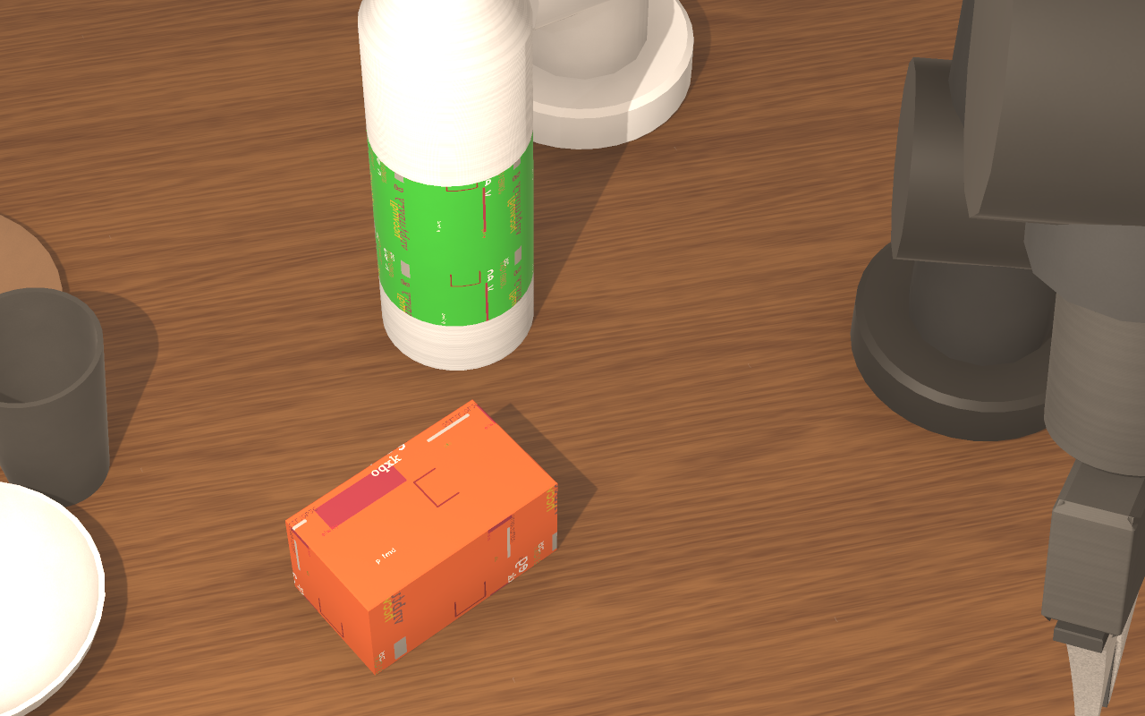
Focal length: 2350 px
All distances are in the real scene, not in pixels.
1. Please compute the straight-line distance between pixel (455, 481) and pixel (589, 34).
Estimated: 1.1 feet.
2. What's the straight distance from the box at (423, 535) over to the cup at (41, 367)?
Around 0.8 feet.
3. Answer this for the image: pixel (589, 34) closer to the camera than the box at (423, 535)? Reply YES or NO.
NO.
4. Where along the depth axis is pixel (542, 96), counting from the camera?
About 4.7 feet.
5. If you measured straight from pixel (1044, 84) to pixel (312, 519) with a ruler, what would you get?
Roughly 2.0 feet in a straight line.
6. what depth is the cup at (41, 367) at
That's 4.2 feet.
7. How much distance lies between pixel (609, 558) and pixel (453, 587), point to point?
0.3 feet or so.
